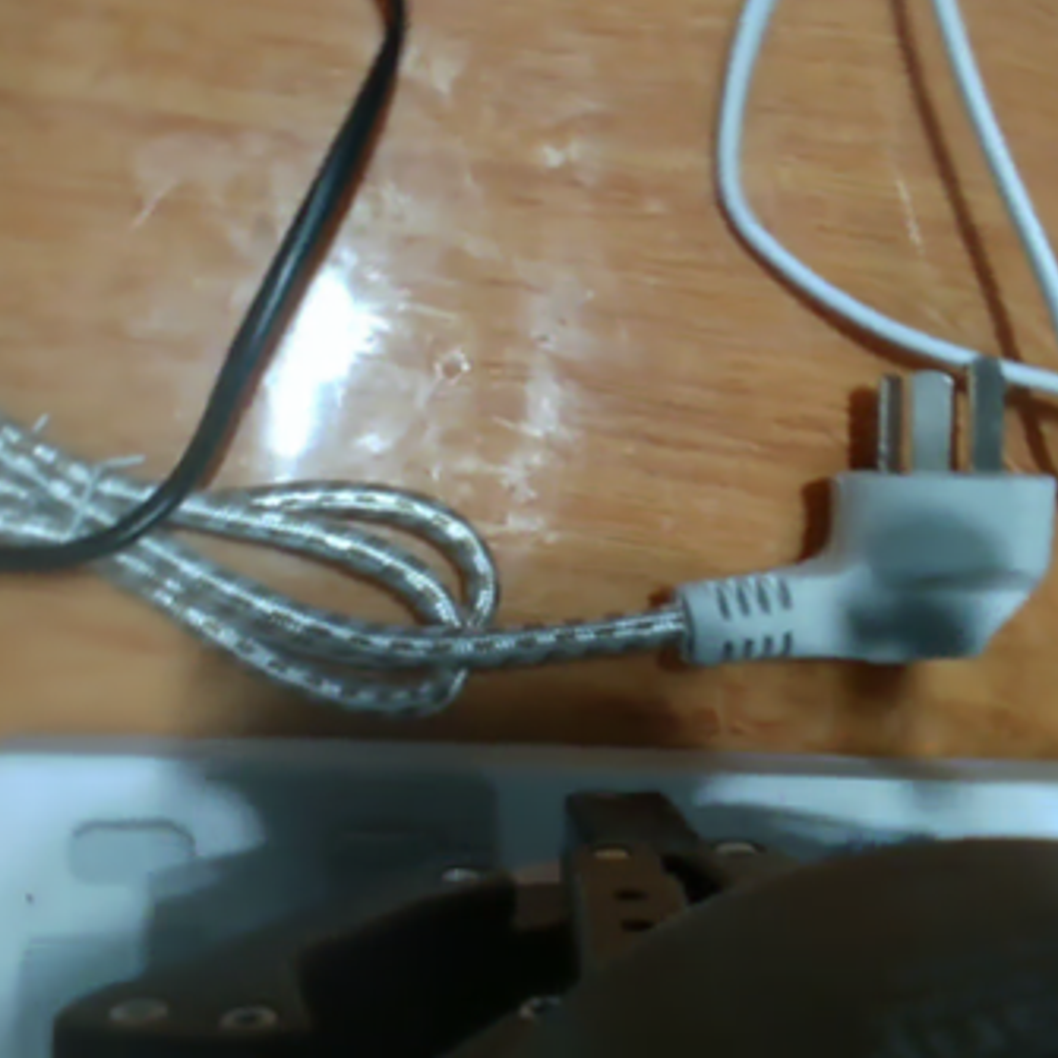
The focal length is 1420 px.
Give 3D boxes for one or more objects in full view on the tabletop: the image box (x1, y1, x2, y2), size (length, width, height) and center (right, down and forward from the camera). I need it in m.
white power plug: [676, 360, 1055, 666], [0.061, 0.050, 0.034], [0.055, -0.002, 0.263] m

